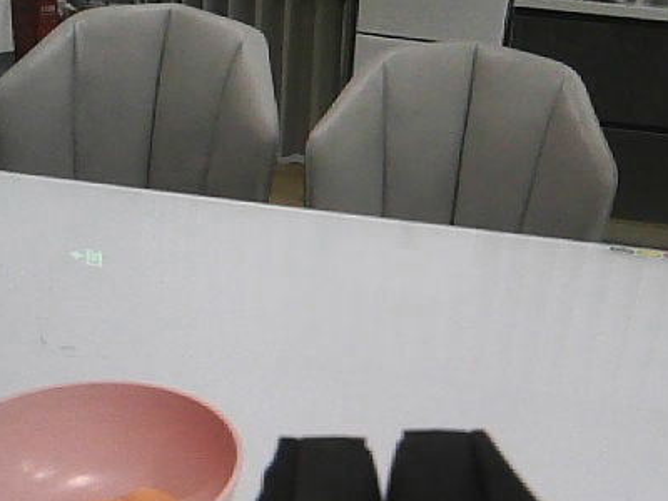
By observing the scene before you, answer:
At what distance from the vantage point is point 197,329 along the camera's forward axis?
61.8cm

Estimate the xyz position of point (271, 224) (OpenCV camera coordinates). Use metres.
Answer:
(-0.066, -0.027, 0.868)

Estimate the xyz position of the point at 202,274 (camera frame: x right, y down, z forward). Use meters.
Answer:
(-0.114, 0.021, 0.721)

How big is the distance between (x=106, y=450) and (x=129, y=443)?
0.011 meters

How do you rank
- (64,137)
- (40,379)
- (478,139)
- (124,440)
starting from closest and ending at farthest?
(124,440) < (40,379) < (478,139) < (64,137)

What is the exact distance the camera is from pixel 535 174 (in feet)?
4.220

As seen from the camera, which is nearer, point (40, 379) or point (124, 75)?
point (40, 379)

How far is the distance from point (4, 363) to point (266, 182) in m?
0.802

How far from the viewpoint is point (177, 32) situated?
143.9 centimetres

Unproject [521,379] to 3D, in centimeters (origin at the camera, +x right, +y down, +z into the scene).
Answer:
(13.4, 9.2, 57.9)

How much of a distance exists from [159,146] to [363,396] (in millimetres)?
1005

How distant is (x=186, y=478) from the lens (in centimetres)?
40.7

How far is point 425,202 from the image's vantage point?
53.32 inches

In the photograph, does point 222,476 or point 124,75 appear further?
point 124,75

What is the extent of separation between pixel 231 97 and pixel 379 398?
0.917 meters

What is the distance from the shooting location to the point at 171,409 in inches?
16.44

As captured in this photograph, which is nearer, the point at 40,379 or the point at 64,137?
the point at 40,379

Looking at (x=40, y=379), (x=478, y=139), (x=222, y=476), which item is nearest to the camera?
(x=222, y=476)

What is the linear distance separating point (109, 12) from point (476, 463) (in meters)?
1.459

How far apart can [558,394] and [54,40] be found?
3.750 feet

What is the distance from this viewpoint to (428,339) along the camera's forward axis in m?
0.631

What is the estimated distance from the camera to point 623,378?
0.593m

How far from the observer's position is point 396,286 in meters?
0.729
